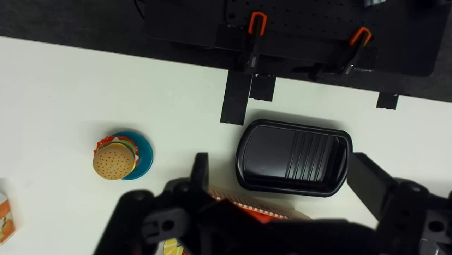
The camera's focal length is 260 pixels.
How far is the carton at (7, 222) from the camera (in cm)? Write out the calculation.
True size ≈ 7.8 cm
Endpoints: (7, 198), (7, 239)
Size in the image = 239 - 198 = 41 px
Depth = focal length · true size / size in the image = 260 · 7.8 / 41 = 49.5 cm
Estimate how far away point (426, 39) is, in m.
0.539
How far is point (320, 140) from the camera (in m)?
0.572
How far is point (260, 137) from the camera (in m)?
0.550
